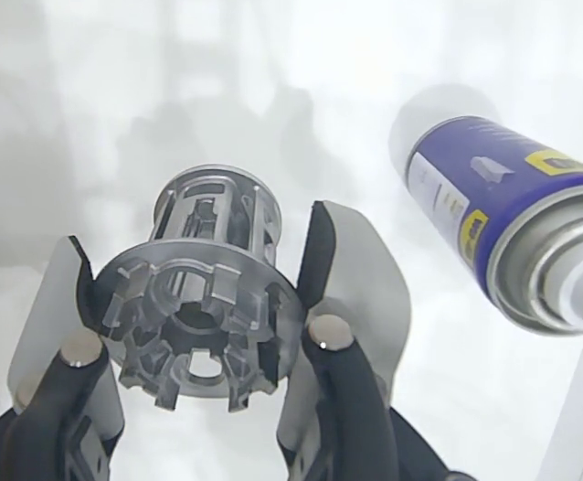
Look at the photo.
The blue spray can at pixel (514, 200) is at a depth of 12.8 centimeters.
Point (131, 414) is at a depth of 28.0 centimeters.
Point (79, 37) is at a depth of 18.0 centimeters.
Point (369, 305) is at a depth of 10.0 centimeters.
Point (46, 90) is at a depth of 19.0 centimeters.
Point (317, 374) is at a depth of 8.3 centimeters.
